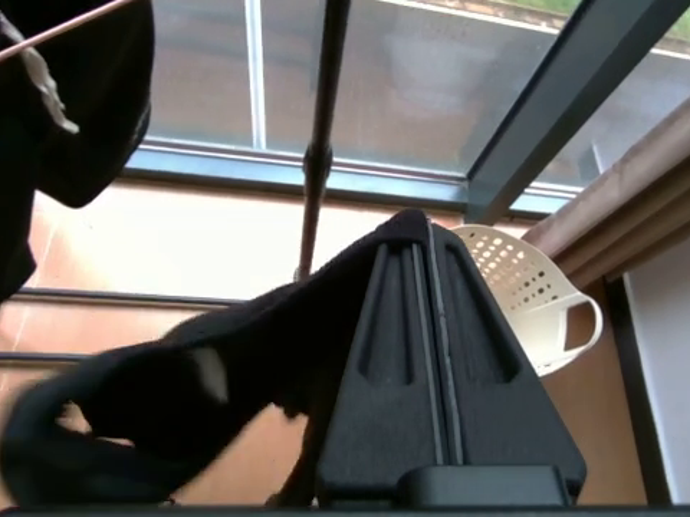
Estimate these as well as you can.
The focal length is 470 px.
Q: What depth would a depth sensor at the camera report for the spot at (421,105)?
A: 1.26 m
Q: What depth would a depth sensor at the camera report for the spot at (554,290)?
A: 1.11 m
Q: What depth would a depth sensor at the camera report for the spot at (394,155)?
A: 1.47 m
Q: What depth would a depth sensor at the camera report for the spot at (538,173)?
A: 1.15 m
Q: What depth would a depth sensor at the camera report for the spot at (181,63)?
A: 1.18 m
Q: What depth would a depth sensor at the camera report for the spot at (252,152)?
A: 1.48 m
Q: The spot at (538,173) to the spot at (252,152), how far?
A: 0.85 m
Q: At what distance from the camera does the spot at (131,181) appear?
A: 1.44 m
